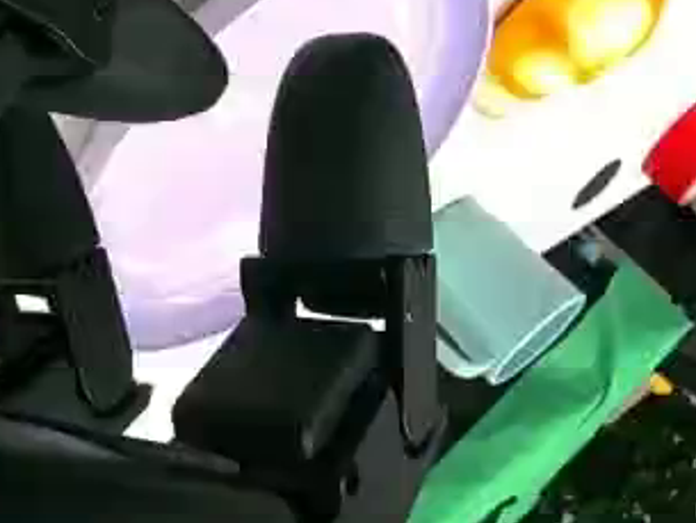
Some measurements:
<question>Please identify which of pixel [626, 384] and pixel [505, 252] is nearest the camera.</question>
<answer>pixel [505, 252]</answer>
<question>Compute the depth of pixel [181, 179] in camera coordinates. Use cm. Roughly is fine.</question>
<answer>32</answer>
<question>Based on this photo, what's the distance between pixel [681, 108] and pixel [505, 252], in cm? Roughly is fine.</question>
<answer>32</answer>
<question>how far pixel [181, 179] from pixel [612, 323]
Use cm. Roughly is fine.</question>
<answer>94</answer>
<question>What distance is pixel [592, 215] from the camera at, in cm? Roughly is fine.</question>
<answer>83</answer>
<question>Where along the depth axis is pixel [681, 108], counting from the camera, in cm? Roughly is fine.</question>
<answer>76</answer>
